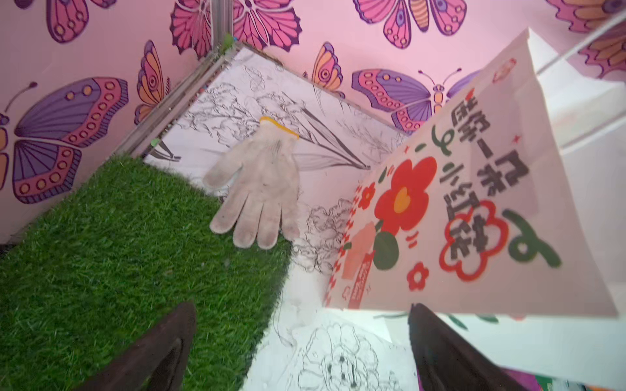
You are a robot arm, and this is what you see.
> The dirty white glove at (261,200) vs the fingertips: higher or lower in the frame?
Higher.
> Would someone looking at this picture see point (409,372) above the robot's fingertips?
Nope.
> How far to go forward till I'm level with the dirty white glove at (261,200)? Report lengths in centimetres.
23.4 cm.
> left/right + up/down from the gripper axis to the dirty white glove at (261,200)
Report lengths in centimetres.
Left by 5.5 cm, down by 7.4 cm.
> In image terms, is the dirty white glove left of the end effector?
Yep.
